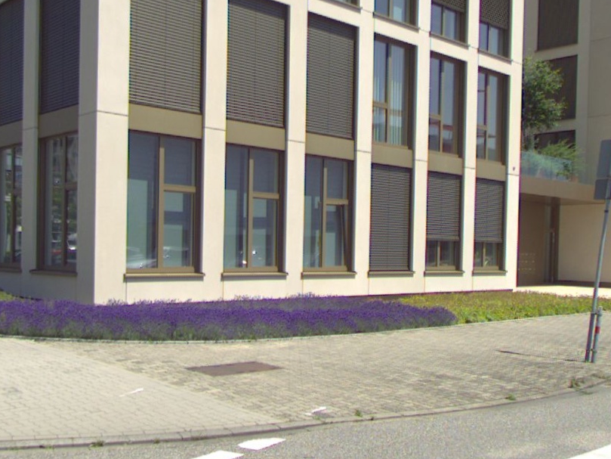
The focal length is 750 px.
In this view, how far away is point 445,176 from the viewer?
79.8ft

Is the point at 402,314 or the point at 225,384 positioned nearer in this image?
the point at 225,384

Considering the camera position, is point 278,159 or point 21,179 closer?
point 21,179

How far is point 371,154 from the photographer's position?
21.4 m

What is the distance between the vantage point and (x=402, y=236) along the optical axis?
896 inches

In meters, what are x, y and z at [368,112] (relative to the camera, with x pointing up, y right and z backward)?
(3.10, 1.68, -21.30)

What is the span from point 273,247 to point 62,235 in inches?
218

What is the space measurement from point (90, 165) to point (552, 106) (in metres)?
26.8

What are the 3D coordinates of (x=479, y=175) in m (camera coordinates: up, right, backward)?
(1.66, 5.63, -25.70)

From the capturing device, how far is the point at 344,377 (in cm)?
983

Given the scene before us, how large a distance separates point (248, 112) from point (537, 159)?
18.9m

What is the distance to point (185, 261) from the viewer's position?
17310 mm

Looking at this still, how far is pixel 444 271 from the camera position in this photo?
23.9m

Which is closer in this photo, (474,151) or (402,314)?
(402,314)

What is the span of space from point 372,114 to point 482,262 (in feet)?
25.2

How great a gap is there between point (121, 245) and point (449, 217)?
40.5ft

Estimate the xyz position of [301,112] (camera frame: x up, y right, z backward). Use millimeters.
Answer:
(2846, -138, -19352)

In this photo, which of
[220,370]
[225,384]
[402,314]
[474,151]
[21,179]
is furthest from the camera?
[474,151]

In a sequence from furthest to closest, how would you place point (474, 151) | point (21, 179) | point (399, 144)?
point (474, 151)
point (399, 144)
point (21, 179)

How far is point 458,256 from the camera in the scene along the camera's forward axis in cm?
2496

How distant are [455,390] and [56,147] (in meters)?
11.6

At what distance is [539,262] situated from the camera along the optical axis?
37078 millimetres

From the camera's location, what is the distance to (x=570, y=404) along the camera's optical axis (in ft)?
30.0
